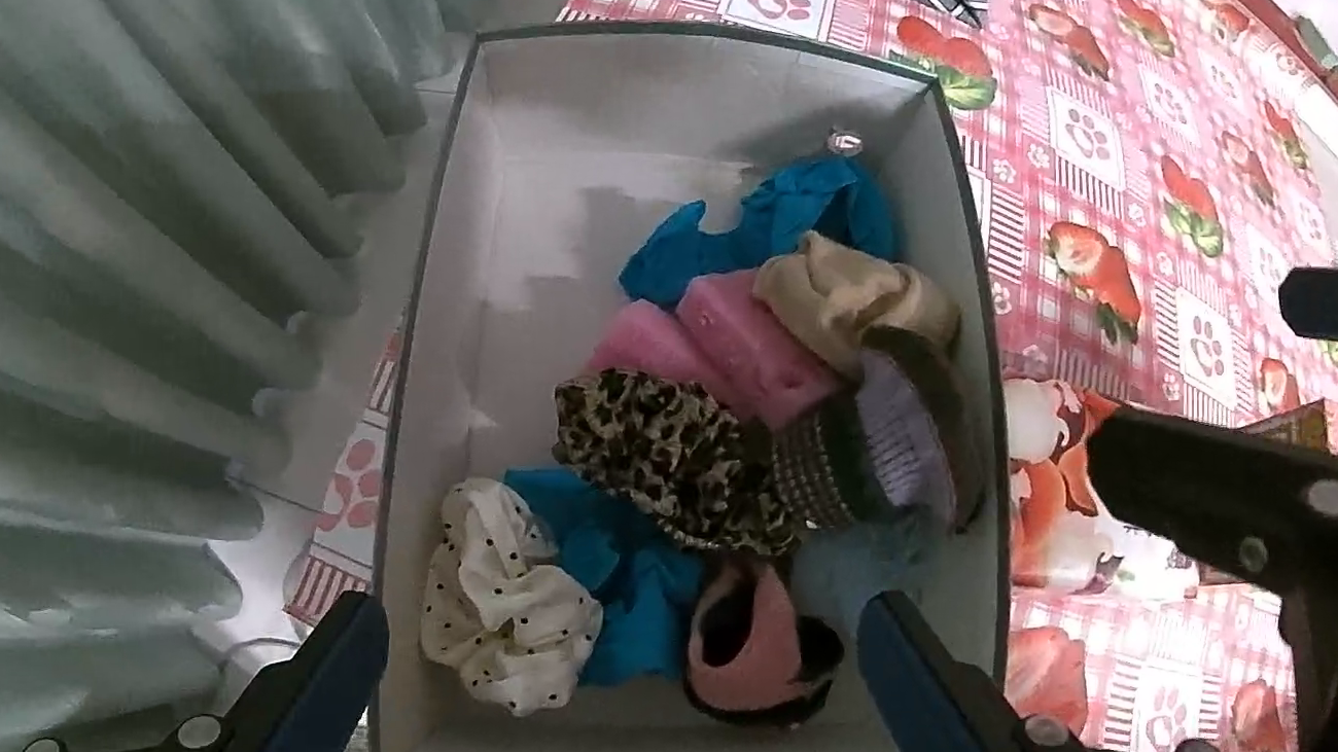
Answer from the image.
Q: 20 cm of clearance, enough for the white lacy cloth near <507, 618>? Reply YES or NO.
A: YES.
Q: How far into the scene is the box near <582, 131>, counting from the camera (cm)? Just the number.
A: 29
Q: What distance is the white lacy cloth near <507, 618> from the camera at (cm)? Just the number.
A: 20
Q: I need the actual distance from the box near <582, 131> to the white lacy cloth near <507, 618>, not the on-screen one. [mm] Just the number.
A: 233
